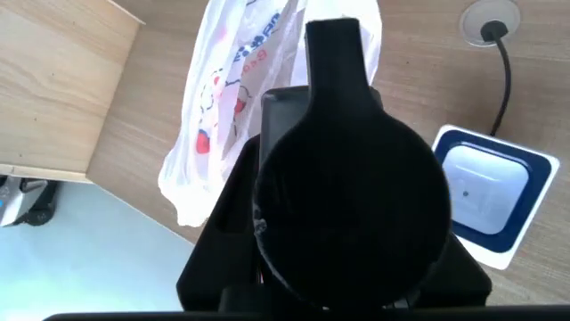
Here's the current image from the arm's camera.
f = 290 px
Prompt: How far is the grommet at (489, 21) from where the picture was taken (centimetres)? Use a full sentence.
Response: The grommet at (489, 21) sits 33.5 centimetres from the camera.

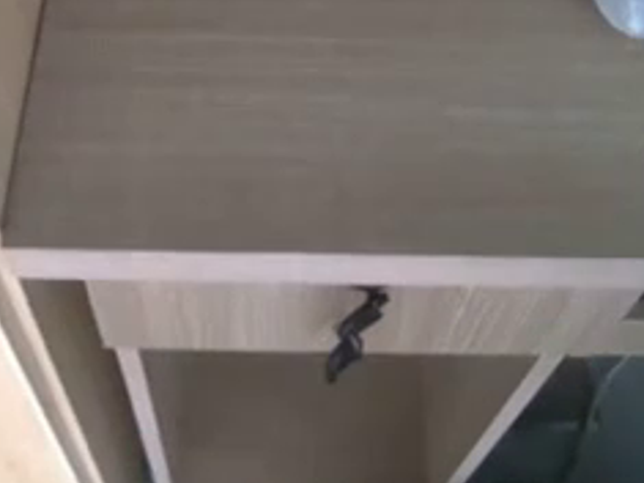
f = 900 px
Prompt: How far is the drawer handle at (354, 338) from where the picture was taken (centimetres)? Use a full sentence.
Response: The drawer handle at (354, 338) sits 45.7 centimetres from the camera.

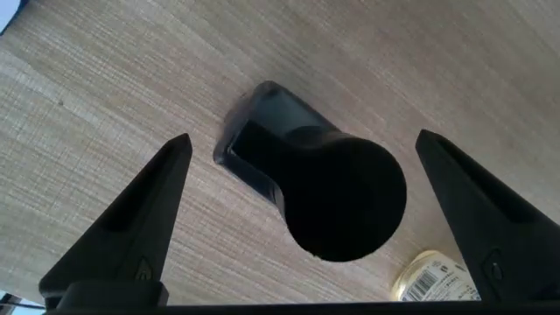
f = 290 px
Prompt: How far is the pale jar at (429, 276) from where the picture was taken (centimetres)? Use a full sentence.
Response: The pale jar at (429, 276) sits 22.7 centimetres from the camera.

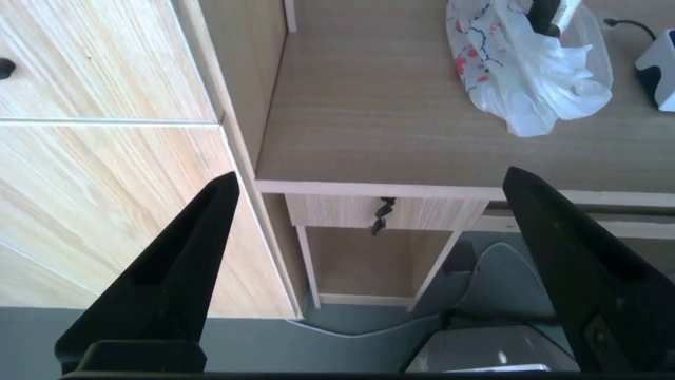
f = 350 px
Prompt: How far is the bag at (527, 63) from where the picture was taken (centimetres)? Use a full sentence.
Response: The bag at (527, 63) sits 41.4 centimetres from the camera.

